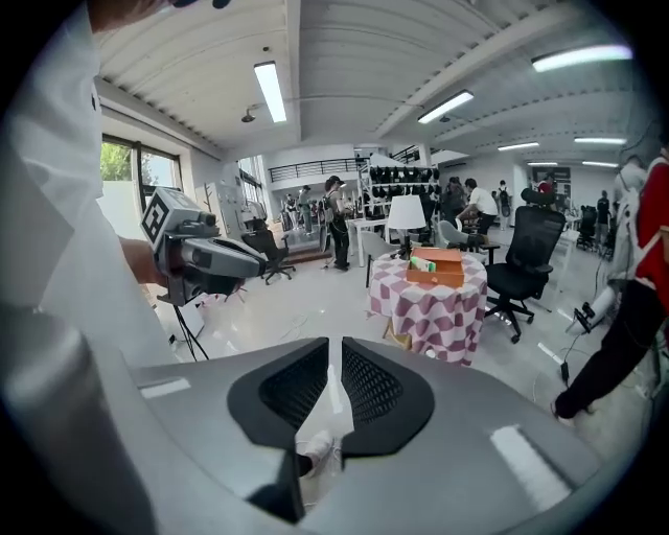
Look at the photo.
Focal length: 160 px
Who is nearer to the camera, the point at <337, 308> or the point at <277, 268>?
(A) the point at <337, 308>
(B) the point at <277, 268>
(A)
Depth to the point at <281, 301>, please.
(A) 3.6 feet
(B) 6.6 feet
(B)
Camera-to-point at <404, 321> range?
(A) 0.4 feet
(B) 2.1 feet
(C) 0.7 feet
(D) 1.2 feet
(B)
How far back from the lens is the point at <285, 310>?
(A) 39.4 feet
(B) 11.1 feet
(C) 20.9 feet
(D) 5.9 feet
(D)
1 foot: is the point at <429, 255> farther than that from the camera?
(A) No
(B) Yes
(B)
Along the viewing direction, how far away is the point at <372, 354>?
0.3 feet.
